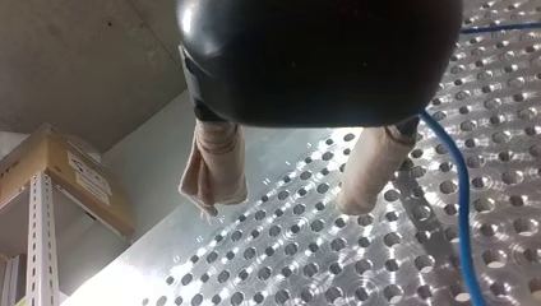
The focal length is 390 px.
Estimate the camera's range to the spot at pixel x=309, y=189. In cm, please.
Its depth is about 24.7 centimetres.

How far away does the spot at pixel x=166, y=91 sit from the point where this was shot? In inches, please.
Somewhere near 91.3 inches.

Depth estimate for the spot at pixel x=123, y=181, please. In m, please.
The spot at pixel x=123, y=181 sits about 1.886 metres away.

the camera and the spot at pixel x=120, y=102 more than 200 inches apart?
no

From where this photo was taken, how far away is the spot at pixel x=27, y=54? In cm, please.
Roughly 190.2 centimetres from the viewpoint.

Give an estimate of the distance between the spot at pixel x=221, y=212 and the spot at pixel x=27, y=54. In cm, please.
Close to 208.9 centimetres.

